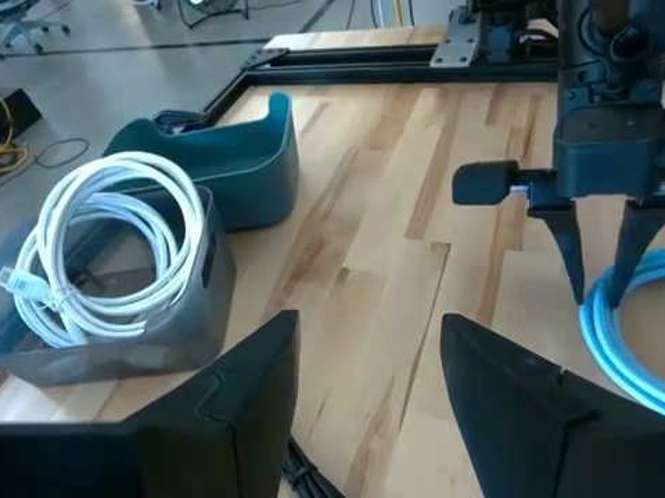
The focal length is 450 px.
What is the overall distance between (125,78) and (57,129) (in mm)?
656

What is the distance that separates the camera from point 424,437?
28.2 cm

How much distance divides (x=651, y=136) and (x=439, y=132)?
11.77 inches

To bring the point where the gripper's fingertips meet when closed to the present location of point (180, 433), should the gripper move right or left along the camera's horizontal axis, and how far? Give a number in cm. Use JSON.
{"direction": "left", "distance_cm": 2.5}

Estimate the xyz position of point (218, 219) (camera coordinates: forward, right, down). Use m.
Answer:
(0.376, -0.096, -0.025)

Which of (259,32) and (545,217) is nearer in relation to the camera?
(545,217)

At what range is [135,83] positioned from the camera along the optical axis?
3.16 m

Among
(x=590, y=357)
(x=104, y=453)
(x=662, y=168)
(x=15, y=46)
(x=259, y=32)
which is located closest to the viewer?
(x=104, y=453)

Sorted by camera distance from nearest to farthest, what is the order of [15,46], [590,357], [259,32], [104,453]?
1. [104,453]
2. [590,357]
3. [259,32]
4. [15,46]

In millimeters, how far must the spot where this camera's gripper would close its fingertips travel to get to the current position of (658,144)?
196

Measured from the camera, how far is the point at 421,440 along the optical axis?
0.28 meters

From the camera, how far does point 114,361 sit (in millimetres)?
344

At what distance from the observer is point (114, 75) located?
3.35 meters

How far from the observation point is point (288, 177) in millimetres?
430

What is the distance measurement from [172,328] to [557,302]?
0.28 meters

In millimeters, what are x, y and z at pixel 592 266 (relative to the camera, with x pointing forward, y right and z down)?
(344, 200, 13)

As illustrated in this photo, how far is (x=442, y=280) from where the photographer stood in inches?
14.32

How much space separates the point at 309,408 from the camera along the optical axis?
311 mm

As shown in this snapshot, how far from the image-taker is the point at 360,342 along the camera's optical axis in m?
0.34

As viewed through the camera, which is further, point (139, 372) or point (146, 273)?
point (146, 273)

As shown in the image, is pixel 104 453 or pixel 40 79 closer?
pixel 104 453

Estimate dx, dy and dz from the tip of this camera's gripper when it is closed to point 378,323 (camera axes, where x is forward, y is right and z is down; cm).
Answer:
(23.8, 2.6, 3.7)

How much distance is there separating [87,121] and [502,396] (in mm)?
3358

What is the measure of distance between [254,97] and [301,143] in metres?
0.16

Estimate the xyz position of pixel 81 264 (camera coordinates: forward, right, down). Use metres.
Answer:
(0.449, -0.254, 0.016)

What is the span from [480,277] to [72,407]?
0.34 meters

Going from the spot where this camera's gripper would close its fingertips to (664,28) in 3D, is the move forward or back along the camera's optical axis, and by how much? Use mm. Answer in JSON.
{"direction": "forward", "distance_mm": 94}
